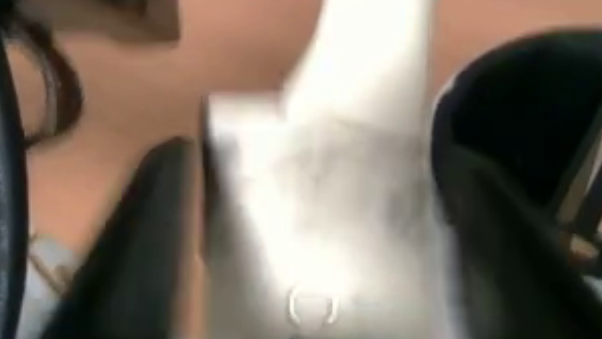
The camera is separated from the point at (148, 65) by 726 mm.
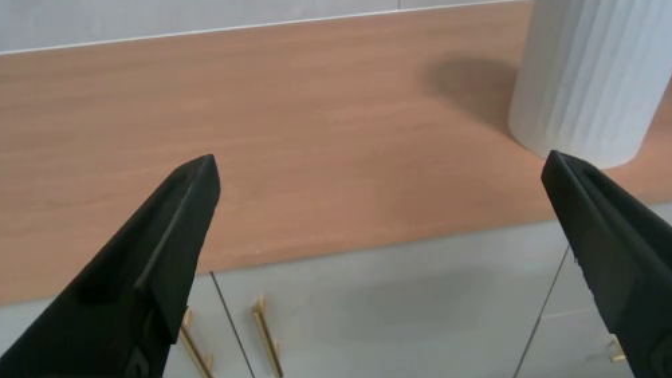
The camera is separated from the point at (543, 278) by 515 mm.
